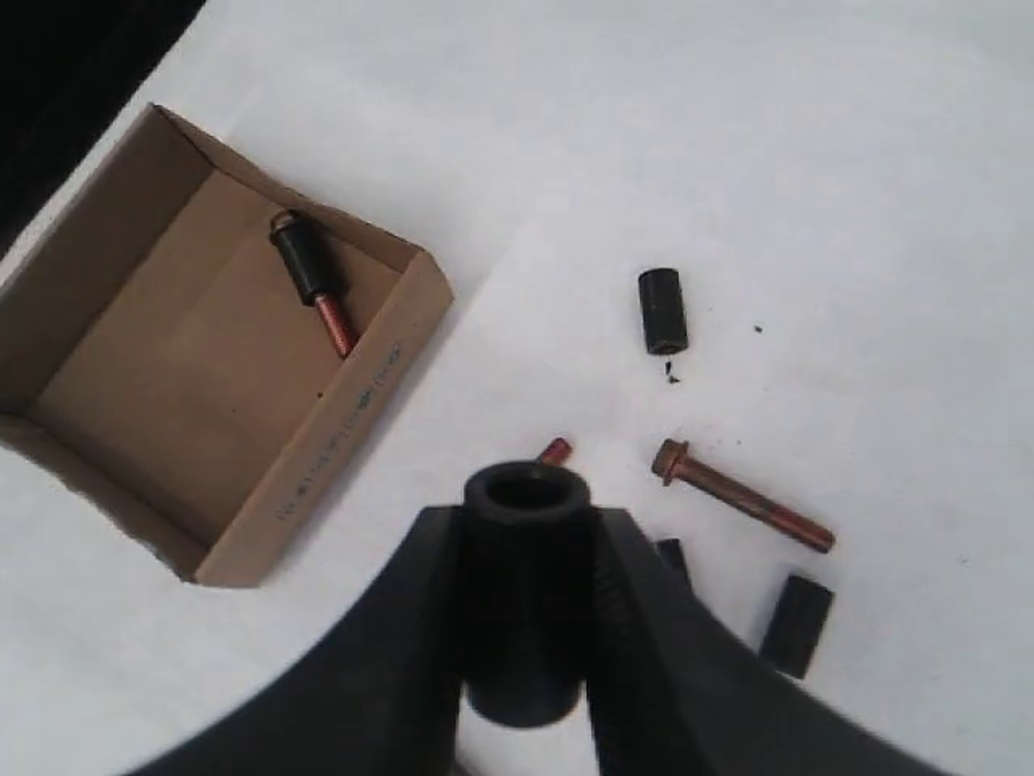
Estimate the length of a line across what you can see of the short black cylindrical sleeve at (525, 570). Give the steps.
Actual size ≈ 3.6 cm
Edges: (522, 728), (528, 461)
Size in pixels = √((528 − 522)² + (728 − 461)²) = 267 px
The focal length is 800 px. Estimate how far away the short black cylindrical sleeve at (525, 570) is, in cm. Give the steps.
Distance from the camera = focal length × actual size ÷ size in pixels = 800 × 3.6 ÷ 267 = 10.8 cm
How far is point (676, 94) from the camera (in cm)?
41.9
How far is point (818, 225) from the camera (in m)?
0.388
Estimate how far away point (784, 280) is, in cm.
38.2
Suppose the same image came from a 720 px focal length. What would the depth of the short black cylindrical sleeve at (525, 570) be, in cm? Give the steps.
Distance from the camera = focal length × actual size ÷ size in pixels = 720 × 3.6 ÷ 267 = 9.7 cm
